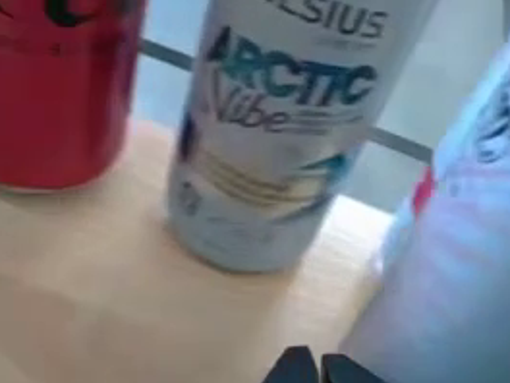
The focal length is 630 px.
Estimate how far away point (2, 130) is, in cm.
19.0
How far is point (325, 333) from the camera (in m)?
0.217
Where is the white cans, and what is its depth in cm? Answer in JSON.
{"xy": [281, 95], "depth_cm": 16.0}
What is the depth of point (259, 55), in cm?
15.4
